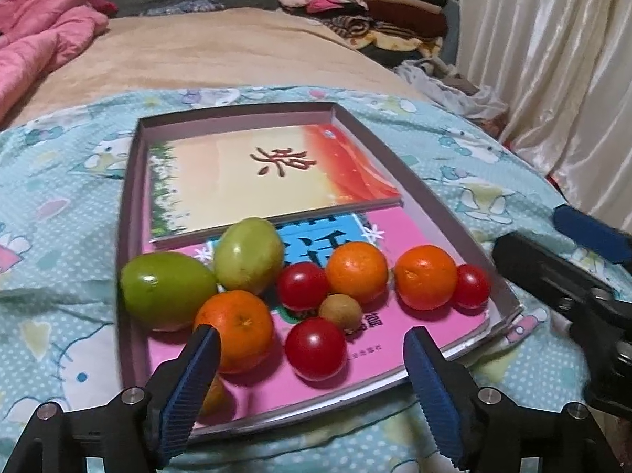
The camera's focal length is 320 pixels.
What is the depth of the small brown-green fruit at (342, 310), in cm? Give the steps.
Physical span ≈ 2.4 cm
Opposite edges: (324, 300), (361, 322)
Span in the image = sqrt((361 - 324)^2 + (322 - 300)^2) = 43 px
Depth = focal length * physical span / span in the image = 320 * 2.4 / 43 = 17.9 cm
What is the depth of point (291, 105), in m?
0.34
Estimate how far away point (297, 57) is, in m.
0.62
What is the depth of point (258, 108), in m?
0.32
